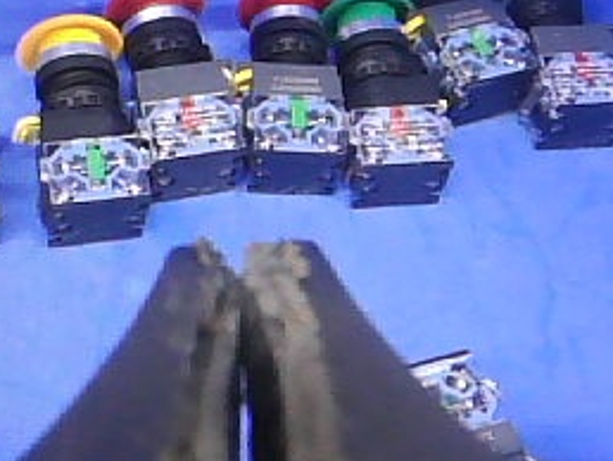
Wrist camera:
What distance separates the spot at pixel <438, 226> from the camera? 42.5cm
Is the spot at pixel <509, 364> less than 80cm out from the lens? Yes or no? yes
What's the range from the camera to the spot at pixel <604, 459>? 38.8cm
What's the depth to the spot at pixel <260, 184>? 41.5cm
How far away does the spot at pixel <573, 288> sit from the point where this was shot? 42.1cm
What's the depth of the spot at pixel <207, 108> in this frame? 40.0cm
